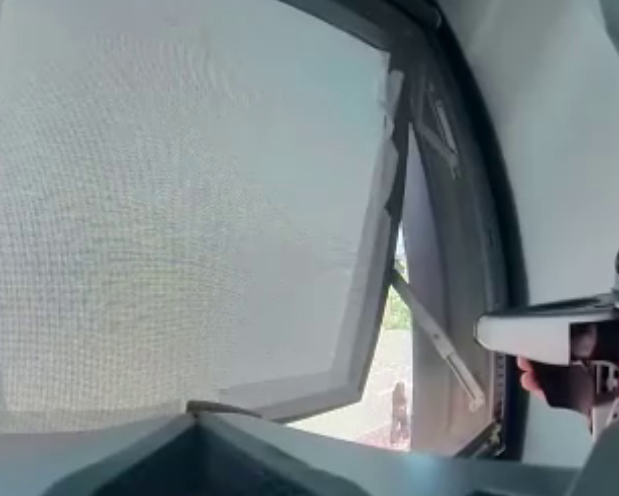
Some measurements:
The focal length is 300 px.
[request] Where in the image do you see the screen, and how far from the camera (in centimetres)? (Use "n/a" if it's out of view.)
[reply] (x=160, y=179), 37.3 centimeters
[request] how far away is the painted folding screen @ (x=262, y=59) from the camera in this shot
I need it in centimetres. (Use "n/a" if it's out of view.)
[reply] n/a
